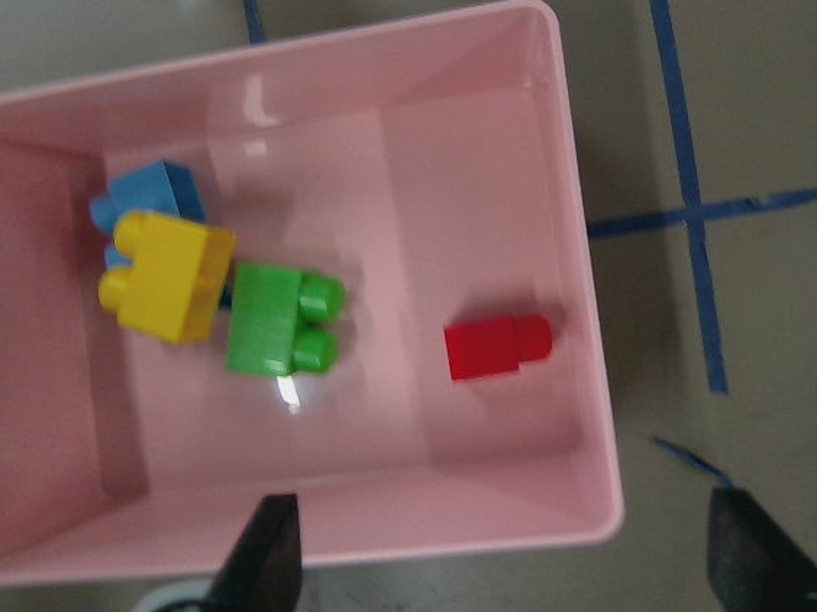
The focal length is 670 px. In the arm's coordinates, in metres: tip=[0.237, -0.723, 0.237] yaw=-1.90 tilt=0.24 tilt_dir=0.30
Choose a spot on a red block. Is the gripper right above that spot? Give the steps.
Red block: pixel (484, 347)
Spot straight below the gripper: (530, 394)
Offset right in the picture ≈ -0.023 m
Offset up in the picture ≈ 0.028 m
Picture right, in the arm's axes = (cos(yaw), sin(yaw)) = (cos(-1.90), sin(-1.90)) = (-0.323, -0.946)
Picture up, in the arm's axes = (-sin(yaw), cos(yaw)) = (0.946, -0.323)
Move = offset right × picture right + offset up × picture up = -0.023 × (-0.323, -0.946) + 0.028 × (0.946, -0.323) = (0.034, 0.013) m
Target = tip + move = (0.237, -0.723) + (0.034, 0.013) = (0.271, -0.710) m
Distance to move = √(0.034² + 0.013²) = 0.036 m
Lined up (within 0.02 m)? 0.036 ≥ 0.02, so no
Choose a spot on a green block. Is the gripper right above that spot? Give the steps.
Green block: pixel (278, 301)
Spot straight below the gripper: (530, 394)
Offset right in the picture ≈ -0.137 m
Offset up in the picture ≈ 0.056 m
Picture right, in the arm's axes = (cos(yaw), sin(yaw)) = (cos(-1.90), sin(-1.90)) = (-0.323, -0.946)
Picture up, in the arm's axes = (-sin(yaw), cos(yaw)) = (0.946, -0.323)
Move = offset right × picture right + offset up × picture up = -0.137 × (-0.323, -0.946) + 0.056 × (0.946, -0.323) = (0.097, 0.112) m
Target = tip + move = (0.237, -0.723) + (0.097, 0.112) = (0.334, -0.611) m
Distance to move = √(0.097² + 0.112²) = 0.148 m
Lined up (within 0.02 m)? 0.148 ≥ 0.02, so no
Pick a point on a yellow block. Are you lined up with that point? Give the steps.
Yellow block: pixel (162, 297)
Spot straight below the gripper: (530, 394)
Offset right in the picture ≈ -0.188 m
Offset up in the picture ≈ 0.059 m
Picture right, in the arm's axes = (cos(yaw), sin(yaw)) = (cos(-1.90), sin(-1.90)) = (-0.323, -0.946)
Picture up, in the arm's axes = (-sin(yaw), cos(yaw)) = (0.946, -0.323)
Move = offset right × picture right + offset up × picture up = -0.188 × (-0.323, -0.946) + 0.059 × (0.946, -0.323) = (0.117, 0.159) m
Target = tip + move = (0.237, -0.723) + (0.117, 0.159) = (0.354, -0.564) m
Distance to move = √(0.117² + 0.159²) = 0.197 m
Lined up (within 0.02 m)? 0.197 ≥ 0.02, so no
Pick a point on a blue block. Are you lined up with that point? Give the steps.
Blue block: pixel (162, 185)
Spot straight below the gripper: (530, 394)
Offset right in the picture ≈ -0.207 m
Offset up in the picture ≈ 0.125 m
Picture right, in the arm's axes = (cos(yaw), sin(yaw)) = (cos(-1.90), sin(-1.90)) = (-0.323, -0.946)
Picture up, in the arm's axes = (-sin(yaw), cos(yaw)) = (0.946, -0.323)
Move = offset right × picture right + offset up × picture up = -0.207 × (-0.323, -0.946) + 0.125 × (0.946, -0.323) = (0.185, 0.155) m
Target = tip + move = (0.237, -0.723) + (0.185, 0.155) = (0.422, -0.568) m
Distance to move = √(0.185² + 0.155²) = 0.241 m
Lined up (within 0.02 m)? 0.241 ≥ 0.02, so no
